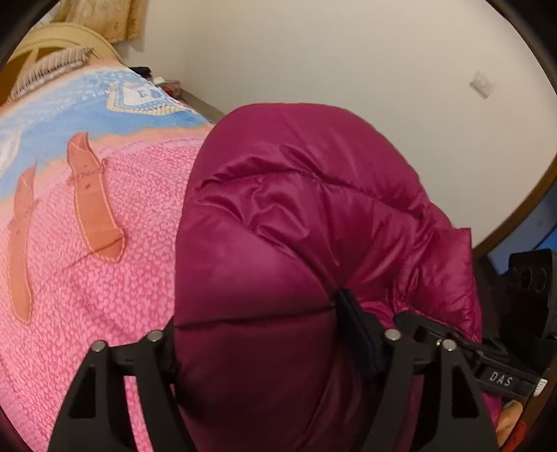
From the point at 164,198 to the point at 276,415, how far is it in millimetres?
215

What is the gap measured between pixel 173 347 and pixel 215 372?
0.021 meters

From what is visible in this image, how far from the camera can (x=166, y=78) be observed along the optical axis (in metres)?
1.369

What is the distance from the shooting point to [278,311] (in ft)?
0.258

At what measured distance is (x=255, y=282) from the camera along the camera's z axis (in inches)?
3.08

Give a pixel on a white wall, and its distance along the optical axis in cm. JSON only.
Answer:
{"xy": [348, 62], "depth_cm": 67.5}

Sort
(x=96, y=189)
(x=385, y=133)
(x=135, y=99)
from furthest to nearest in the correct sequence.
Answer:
(x=385, y=133) → (x=135, y=99) → (x=96, y=189)

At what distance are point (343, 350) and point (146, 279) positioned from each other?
15.3 centimetres

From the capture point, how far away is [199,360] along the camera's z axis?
0.066 m

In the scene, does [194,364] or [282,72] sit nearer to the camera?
[194,364]

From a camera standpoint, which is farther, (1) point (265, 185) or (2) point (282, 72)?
(2) point (282, 72)

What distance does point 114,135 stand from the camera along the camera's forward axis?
237 millimetres

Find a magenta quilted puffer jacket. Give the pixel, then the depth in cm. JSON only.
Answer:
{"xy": [296, 215], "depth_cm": 9.1}

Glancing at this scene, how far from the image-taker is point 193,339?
0.070 meters

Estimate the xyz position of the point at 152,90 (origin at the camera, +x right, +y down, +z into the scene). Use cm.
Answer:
(-31.7, -38.8, 39.7)

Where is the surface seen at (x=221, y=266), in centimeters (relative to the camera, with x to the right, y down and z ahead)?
(-2.0, 1.1, 8.0)

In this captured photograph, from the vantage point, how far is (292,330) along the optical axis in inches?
3.11

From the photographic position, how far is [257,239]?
85 millimetres

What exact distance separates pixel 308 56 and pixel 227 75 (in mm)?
672
